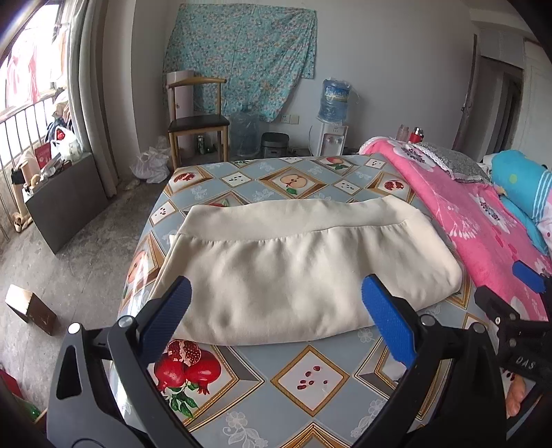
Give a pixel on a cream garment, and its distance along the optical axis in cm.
(304, 272), 28.8 cm
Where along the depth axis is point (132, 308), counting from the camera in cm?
Somewhere near 23.8 cm.
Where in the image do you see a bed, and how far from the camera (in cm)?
(311, 386), 18.4 cm
